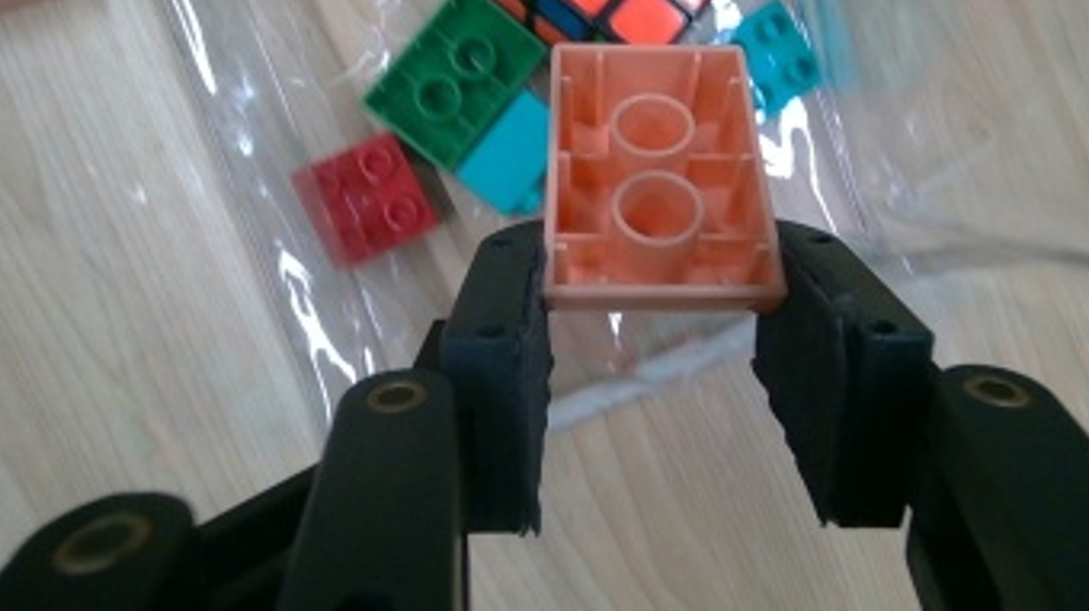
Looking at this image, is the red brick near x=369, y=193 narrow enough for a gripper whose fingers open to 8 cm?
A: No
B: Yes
B: Yes

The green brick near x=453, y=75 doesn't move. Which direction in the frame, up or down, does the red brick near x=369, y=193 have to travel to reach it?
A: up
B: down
A: up

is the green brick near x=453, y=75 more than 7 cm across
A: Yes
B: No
B: No

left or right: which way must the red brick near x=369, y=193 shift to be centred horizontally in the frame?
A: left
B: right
B: right

